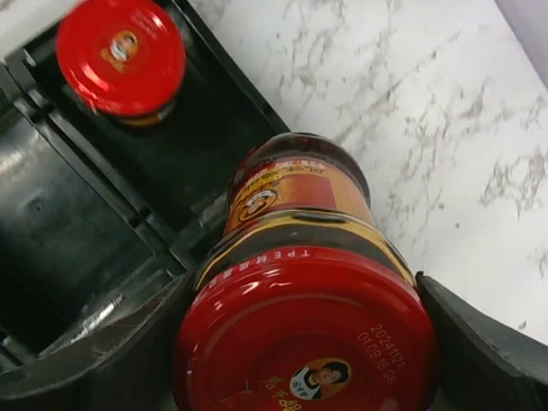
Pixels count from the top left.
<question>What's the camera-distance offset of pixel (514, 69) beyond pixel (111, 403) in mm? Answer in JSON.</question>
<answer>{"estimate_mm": 392}</answer>
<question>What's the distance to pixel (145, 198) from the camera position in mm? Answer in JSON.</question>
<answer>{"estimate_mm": 330}</answer>
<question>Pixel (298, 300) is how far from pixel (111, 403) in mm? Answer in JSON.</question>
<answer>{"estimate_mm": 41}</answer>
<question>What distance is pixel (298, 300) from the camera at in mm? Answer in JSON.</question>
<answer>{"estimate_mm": 102}</answer>
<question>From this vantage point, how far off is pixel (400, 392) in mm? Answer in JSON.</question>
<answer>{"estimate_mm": 110}</answer>
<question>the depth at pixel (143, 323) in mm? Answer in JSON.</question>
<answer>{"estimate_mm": 104}</answer>
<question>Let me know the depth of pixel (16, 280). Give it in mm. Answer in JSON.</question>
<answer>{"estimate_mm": 385}</answer>
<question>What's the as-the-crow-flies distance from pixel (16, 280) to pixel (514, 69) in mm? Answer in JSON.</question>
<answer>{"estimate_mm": 502}</answer>
